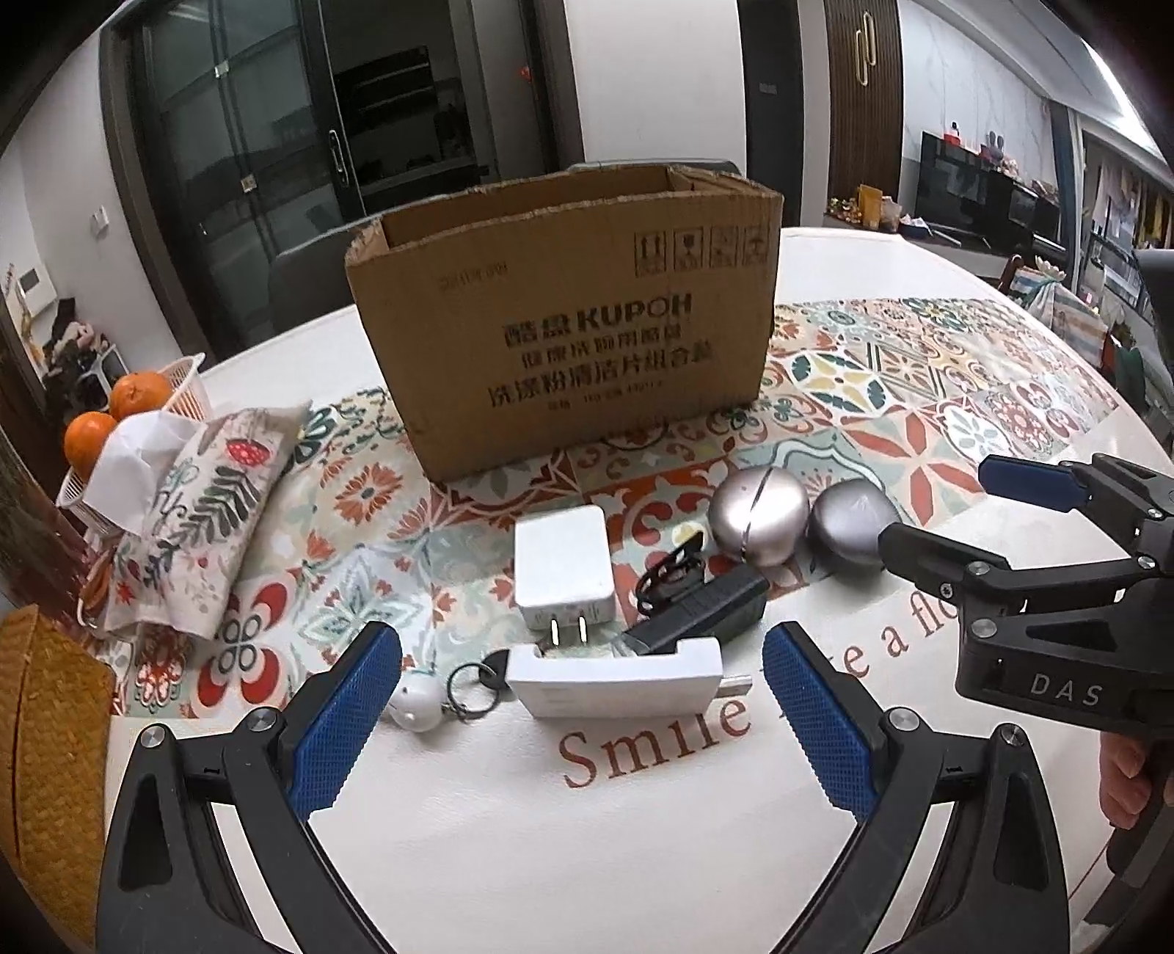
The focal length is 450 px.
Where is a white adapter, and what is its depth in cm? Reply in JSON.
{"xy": [564, 584], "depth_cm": 19.3}
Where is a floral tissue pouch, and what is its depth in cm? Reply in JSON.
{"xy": [205, 525], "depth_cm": 21.4}
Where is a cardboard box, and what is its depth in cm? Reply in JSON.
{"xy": [536, 316], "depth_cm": 21.0}
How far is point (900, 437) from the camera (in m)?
0.26
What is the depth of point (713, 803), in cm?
14.2
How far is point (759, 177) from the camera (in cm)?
253.6
